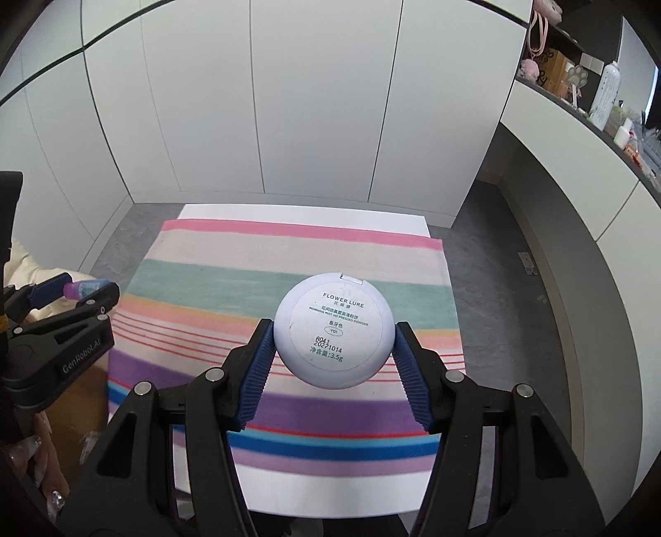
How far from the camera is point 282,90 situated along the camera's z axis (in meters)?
0.729

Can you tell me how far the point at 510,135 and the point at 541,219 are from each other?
595 millimetres

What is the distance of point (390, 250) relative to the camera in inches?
18.30

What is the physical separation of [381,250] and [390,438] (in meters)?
0.319

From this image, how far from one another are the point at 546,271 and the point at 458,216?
0.598m

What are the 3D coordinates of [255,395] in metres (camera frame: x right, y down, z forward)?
(-0.027, 0.048, 0.079)

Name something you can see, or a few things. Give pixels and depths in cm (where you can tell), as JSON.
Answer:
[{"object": "white table", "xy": [298, 213], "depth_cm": 50.9}, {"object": "bottle", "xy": [87, 288]}, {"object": "round white powder compact", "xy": [334, 329], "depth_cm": 10.6}]

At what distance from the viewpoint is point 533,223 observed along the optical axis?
1.132 metres

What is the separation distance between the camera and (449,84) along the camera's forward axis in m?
0.641

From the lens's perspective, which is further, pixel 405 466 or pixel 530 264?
pixel 530 264

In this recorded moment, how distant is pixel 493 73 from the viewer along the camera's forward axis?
0.557 metres

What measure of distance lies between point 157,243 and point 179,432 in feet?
1.210

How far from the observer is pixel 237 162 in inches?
38.64

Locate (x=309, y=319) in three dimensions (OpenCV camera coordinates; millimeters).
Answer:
(-10, 25, 108)

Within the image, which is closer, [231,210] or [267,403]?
[267,403]

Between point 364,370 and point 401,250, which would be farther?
point 401,250

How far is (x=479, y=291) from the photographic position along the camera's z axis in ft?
3.160

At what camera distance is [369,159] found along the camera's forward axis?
36.76 inches
